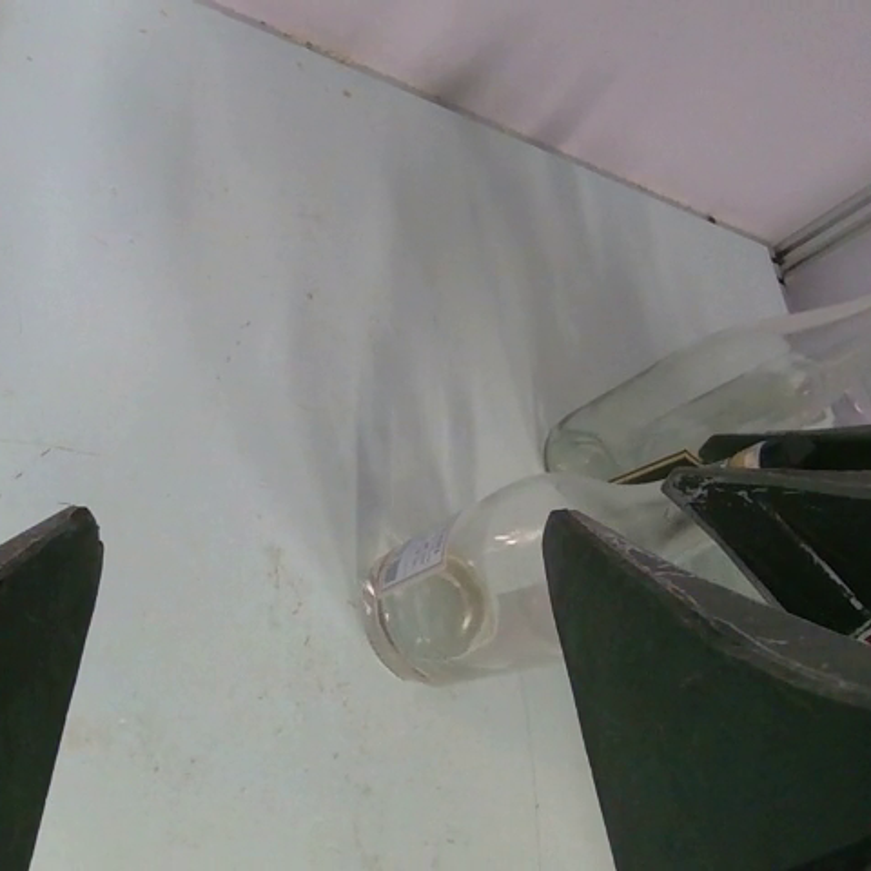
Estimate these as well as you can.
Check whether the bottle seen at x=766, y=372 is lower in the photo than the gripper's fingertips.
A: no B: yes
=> A
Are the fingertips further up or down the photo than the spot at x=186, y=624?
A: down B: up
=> B
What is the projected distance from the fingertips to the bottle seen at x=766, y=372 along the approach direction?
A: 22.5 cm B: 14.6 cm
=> A
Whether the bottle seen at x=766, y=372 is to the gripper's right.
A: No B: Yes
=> B
